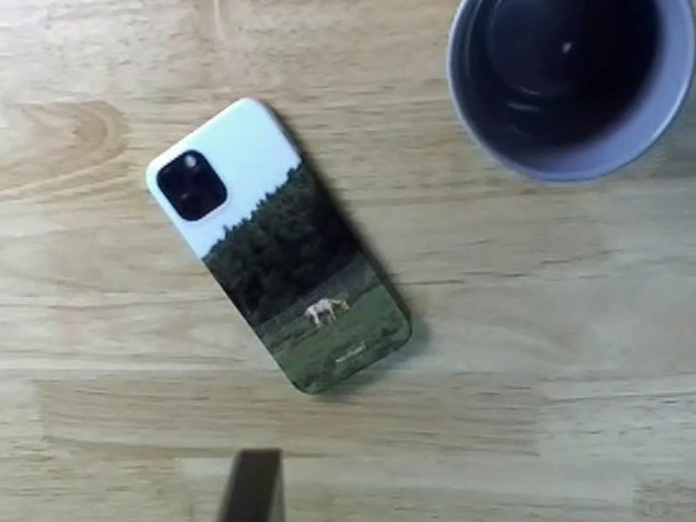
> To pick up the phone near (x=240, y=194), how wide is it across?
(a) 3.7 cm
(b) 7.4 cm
(b)
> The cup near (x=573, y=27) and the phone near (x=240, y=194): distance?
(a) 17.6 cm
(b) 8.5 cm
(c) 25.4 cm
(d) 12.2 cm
(a)
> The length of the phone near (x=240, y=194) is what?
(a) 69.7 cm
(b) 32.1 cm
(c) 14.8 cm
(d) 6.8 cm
(c)
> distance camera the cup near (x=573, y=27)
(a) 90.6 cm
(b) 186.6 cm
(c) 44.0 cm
(c)
